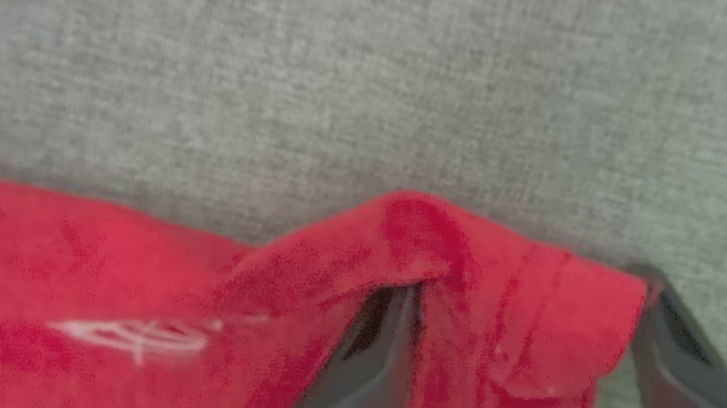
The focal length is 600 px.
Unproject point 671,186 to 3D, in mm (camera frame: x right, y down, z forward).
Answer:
(45, -3, 82)

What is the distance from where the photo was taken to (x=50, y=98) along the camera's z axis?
8.7 cm

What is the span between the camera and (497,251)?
0.08 meters

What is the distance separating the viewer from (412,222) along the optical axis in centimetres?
8.4

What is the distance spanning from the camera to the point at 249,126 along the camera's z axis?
8.6 cm

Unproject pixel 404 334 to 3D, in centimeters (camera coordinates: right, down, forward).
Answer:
(0.6, 1.8, 8.4)

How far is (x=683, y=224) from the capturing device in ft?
0.27

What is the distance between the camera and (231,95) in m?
0.09

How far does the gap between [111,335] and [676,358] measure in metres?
0.08

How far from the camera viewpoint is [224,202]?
86 mm

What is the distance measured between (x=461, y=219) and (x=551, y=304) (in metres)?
0.02

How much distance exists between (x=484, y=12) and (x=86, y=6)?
50 millimetres

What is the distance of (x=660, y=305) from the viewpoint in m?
0.08
